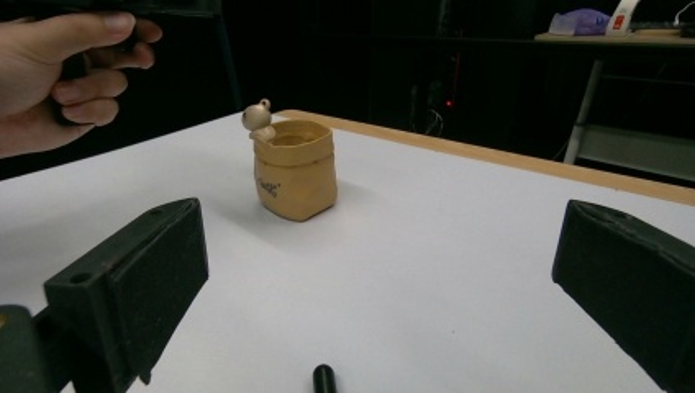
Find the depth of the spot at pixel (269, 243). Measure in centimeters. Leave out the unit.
30.9

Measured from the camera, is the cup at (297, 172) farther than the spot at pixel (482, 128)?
no

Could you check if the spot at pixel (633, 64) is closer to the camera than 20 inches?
no

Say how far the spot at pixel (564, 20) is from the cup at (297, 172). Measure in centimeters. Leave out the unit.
115.2

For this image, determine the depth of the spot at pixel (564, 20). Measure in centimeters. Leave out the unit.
106.9

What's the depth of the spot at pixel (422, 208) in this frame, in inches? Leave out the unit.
13.7

